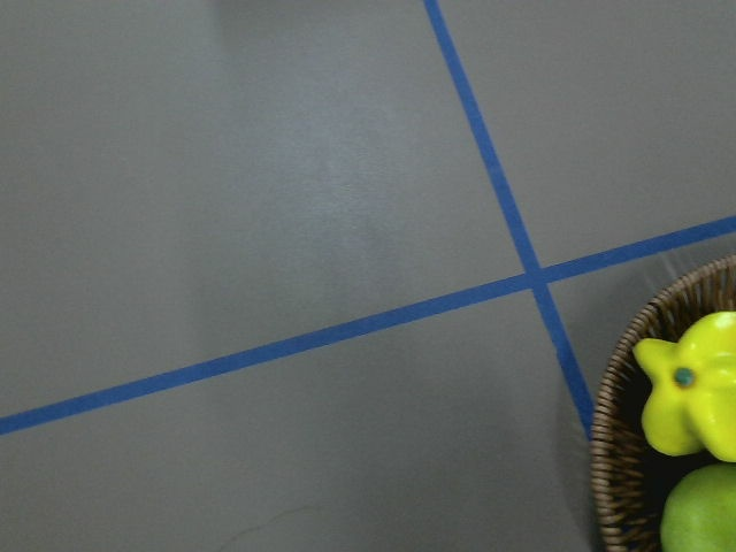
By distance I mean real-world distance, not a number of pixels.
The point at (146, 516) lies at a distance from the point at (503, 236) of about 26 centimetres.
Between the point at (361, 204) and the point at (146, 516), the one closer to the camera is the point at (146, 516).
As for the point at (393, 462) and the point at (380, 244), the farther away is the point at (380, 244).
The Euclidean distance from the point at (393, 462) to the point at (628, 113) measures 27 centimetres.
The picture puts the point at (628, 113) at a depth of 36 centimetres.
